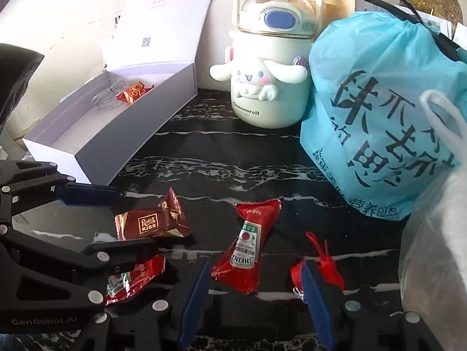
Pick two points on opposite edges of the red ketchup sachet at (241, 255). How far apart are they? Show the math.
Real size ≈ 6.6 cm
Endpoints: (232, 287), (257, 202)
Size in pixels = √((257 - 232)² + (287 - 202)²) = 89 px
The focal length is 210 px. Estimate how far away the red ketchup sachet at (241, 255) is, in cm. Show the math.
Depth = focal length × real size / size in pixels = 210 × 6.6 / 89 = 15.6 cm
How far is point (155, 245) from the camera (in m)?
0.13
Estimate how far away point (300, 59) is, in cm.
16.4
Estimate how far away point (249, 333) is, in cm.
12.8
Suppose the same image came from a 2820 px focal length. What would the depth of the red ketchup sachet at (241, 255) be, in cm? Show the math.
Depth = focal length × real size / size in pixels = 2820 × 6.6 / 89 = 209.1 cm
